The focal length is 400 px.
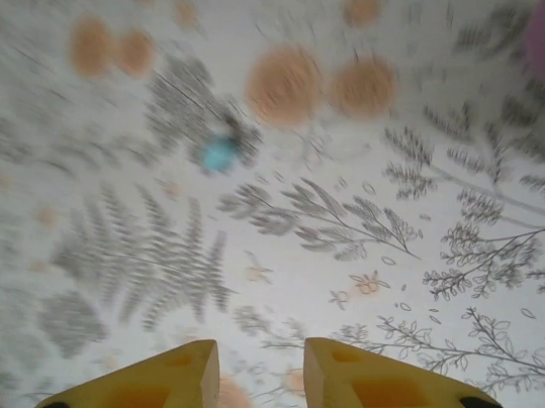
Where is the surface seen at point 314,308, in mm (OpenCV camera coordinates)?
(23, 56, 213)

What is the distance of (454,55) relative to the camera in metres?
0.176

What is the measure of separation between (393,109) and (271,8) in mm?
85

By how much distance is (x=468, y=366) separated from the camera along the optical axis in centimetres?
18.5

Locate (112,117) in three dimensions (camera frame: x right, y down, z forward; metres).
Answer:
(-0.107, -0.058, 0.260)

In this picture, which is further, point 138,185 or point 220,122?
point 138,185

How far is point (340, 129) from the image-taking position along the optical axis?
200mm

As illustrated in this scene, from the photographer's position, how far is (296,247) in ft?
0.704

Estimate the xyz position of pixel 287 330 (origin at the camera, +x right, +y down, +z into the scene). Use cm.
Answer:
(0.8, 7.1, 22.1)

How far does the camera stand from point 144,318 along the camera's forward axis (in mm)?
264

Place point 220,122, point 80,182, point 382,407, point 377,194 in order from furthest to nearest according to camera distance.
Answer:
point 80,182, point 220,122, point 377,194, point 382,407

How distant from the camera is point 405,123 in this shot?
0.187m

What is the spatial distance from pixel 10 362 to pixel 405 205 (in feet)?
1.162

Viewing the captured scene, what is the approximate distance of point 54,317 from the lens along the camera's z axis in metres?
0.303

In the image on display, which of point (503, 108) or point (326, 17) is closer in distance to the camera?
point (503, 108)

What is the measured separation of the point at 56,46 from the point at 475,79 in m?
0.271

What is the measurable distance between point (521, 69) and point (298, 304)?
5.94 inches

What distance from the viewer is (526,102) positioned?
167 millimetres

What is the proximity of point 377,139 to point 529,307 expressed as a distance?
0.324 ft

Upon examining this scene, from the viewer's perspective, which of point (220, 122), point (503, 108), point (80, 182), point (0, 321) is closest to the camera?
point (503, 108)

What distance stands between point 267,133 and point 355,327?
112mm

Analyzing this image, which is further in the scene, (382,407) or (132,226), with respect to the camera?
(132,226)

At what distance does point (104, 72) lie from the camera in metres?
0.259
